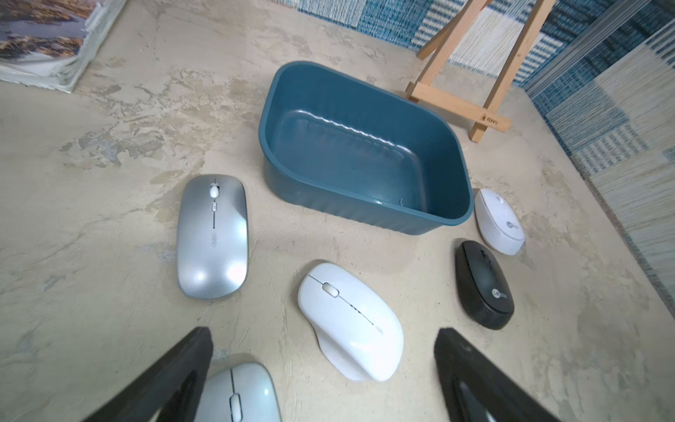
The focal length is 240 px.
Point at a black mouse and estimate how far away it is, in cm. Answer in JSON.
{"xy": [486, 299], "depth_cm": 25.8}
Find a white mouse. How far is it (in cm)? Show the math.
Position in the image: (354, 323)
Edges: (322, 351), (378, 296)
Size in pixels = sqrt((378 - 322)**2 + (351 - 296)**2) = 78 px
Physical size ~ 6.6 cm
Distance from the camera = focal length * physical size / size in pixels = 240 * 6.6 / 78 = 20.3 cm
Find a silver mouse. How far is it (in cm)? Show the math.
Position in the image: (212, 238)
Edges: (212, 174), (212, 298)
Size in pixels = 298 - 174 = 124 px
Physical size ~ 10.6 cm
Distance from the camera = focal length * physical size / size in pixels = 240 * 10.6 / 124 = 20.5 cm
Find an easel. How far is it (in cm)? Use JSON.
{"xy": [444, 43], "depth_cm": 34.3}
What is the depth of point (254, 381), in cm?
17.4
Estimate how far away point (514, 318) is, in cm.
29.0
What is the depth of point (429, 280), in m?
0.274
